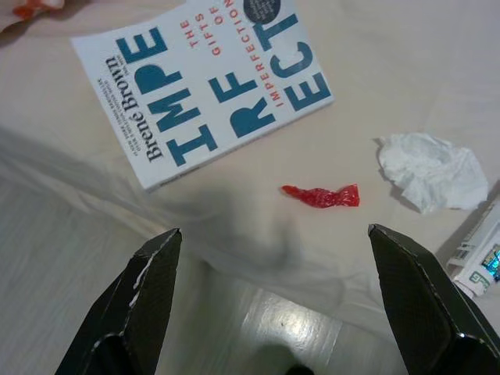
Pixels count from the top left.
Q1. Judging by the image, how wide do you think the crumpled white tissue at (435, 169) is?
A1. approximately 3.2in

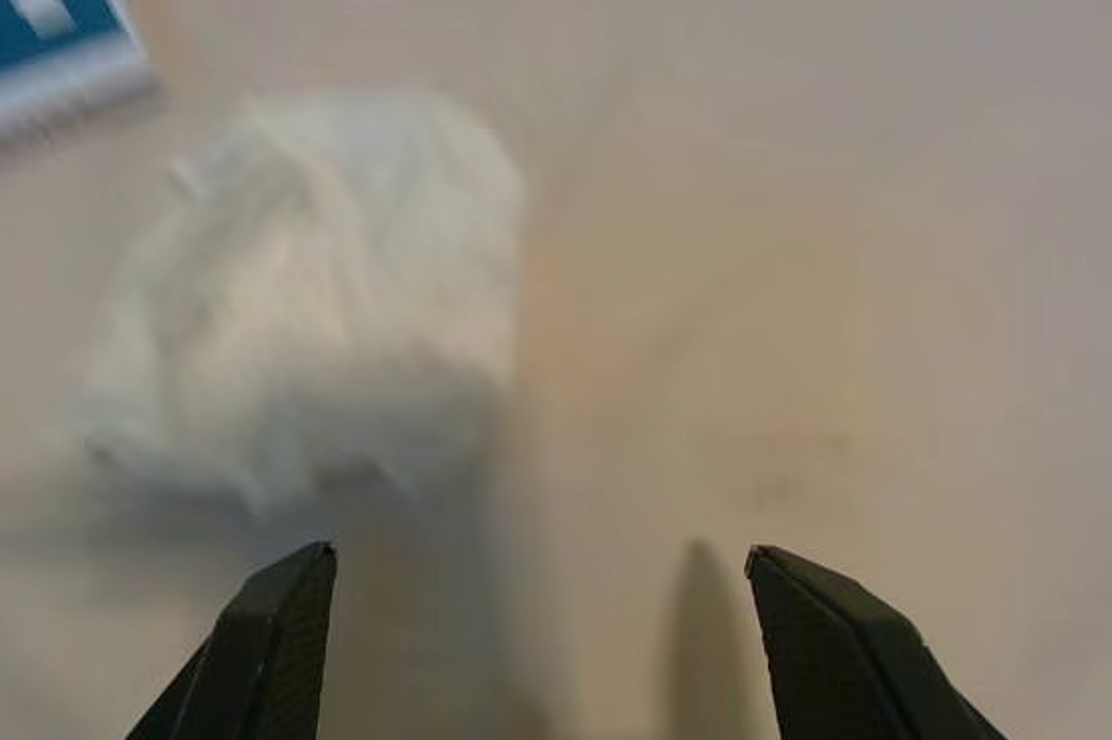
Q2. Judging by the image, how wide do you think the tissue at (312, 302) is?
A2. approximately 2.5in

